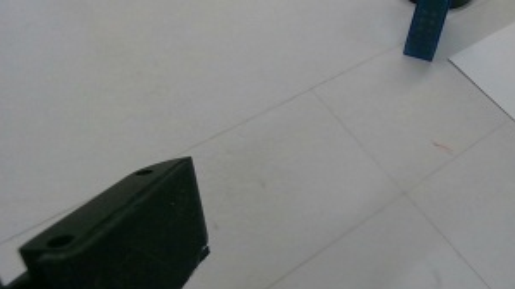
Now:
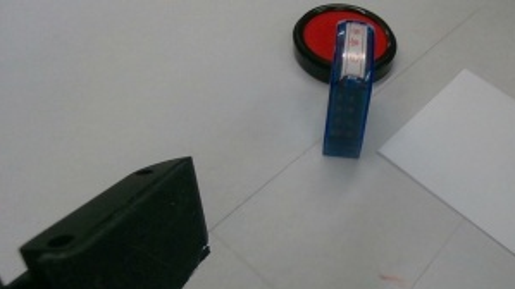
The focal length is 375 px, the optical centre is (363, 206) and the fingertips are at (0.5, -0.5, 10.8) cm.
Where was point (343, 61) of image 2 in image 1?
out of view
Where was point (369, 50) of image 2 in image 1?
out of view
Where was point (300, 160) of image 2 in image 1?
[384, 55]
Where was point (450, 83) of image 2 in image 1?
out of view
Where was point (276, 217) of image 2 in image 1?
[360, 89]
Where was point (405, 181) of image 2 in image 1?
[467, 84]
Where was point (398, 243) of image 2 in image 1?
[452, 125]
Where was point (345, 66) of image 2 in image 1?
out of view
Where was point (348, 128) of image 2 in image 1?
[428, 35]
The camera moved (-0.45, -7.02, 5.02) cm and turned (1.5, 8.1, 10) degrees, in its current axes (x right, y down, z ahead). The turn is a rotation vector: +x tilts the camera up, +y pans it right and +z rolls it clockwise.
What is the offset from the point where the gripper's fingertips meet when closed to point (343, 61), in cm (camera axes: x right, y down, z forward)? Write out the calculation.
In image 1: out of view, so can't triangulate
Estimated depth ≈ 17.0 cm
Right of the camera = (x - centre x) * depth / focal length = (343 - 363) * 17.0 / 375 = -0.9 cm
Down from the camera = (y - centre y) * depth / focal length = (61 - 206) * 17.0 / 375 = -6.6 cm
Offset = (right, down, depth) - fingertips = (-0.9, -6.6, 17.0) - (0.5, -0.5, 10.8) = (-1.4, -6.1, 6.2) cm
Between the fingers? no
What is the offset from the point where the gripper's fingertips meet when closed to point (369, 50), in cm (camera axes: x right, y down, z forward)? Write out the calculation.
In image 1: out of view, so can't triangulate
Estimated depth ≈ 17.5 cm
Right of the camera = (x - centre x) * depth / focal length = (369 - 363) * 17.5 / 375 = 0.3 cm
Down from the camera = (y - centre y) * depth / focal length = (50 - 206) * 17.5 / 375 = -7.3 cm
Offset = (right, down, depth) - fingertips = (0.3, -7.3, 17.5) - (0.5, -0.5, 10.8) = (-0.2, -6.8, 6.7) cm
Between the fingers? no
